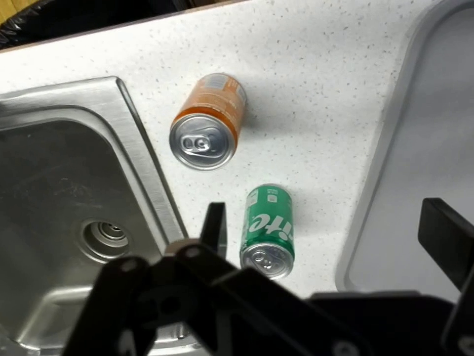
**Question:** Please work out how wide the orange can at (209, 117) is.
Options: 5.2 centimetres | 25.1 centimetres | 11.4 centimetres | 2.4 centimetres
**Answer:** 5.2 centimetres

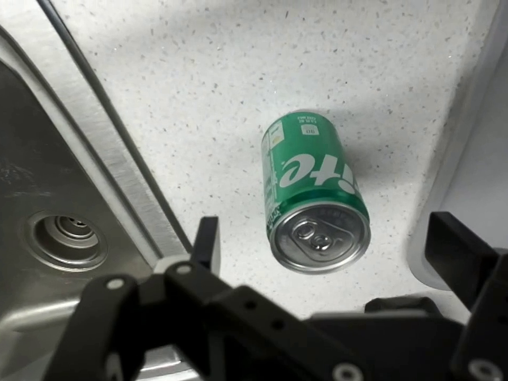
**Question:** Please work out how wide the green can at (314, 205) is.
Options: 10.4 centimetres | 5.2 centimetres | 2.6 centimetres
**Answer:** 5.2 centimetres

